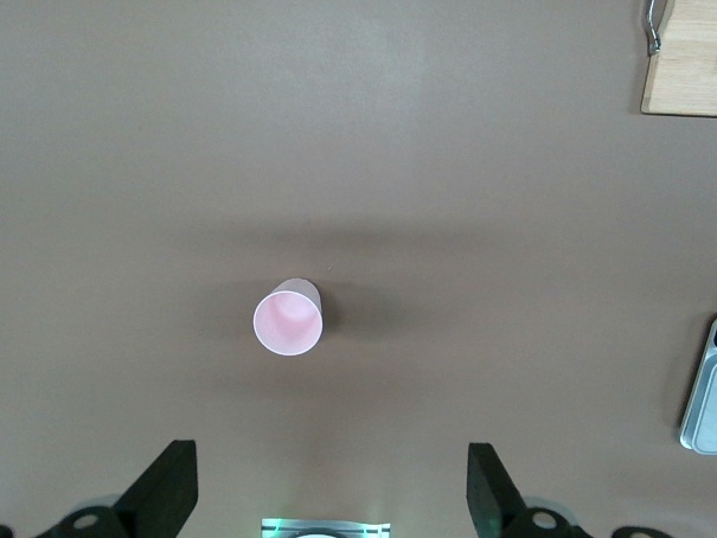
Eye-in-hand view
* **foreground pick, the spot at pixel column 608, row 215 vs the spot at pixel column 108, row 459:** spot at pixel column 608, row 215
* **the pink tumbler at column 287, row 320 range from camera (m):** 0.56
* **the spot at pixel column 72, row 454 camera range (m):** 0.65
* **the spot at pixel column 100, row 194 distance from lens (m):** 0.54
* **distance from camera to the spot at pixel column 646, row 191 (m):** 0.54
* **spatial distance the pink tumbler at column 287, row 320 to the spot at pixel column 72, row 454 (m):** 0.39
* **the spot at pixel column 448, row 147 depth (m):** 0.53
* **3D distance between the spot at pixel column 448, row 147 and the spot at pixel column 646, row 191 (m):** 0.24
